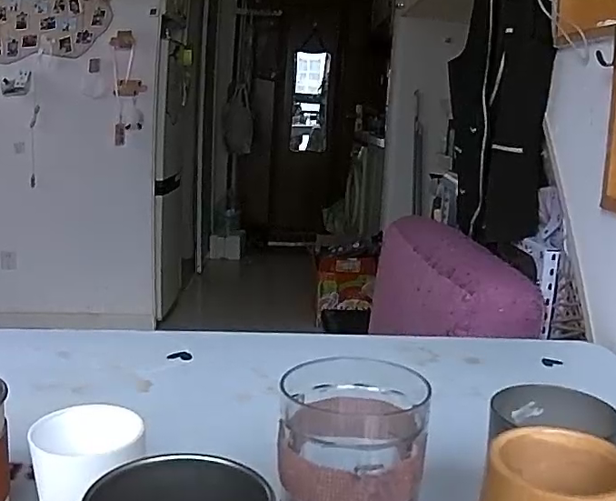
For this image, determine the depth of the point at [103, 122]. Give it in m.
Approx. 2.8 m.
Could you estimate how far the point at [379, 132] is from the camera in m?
Approx. 3.8 m.
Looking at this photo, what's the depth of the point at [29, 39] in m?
Approx. 2.7 m.
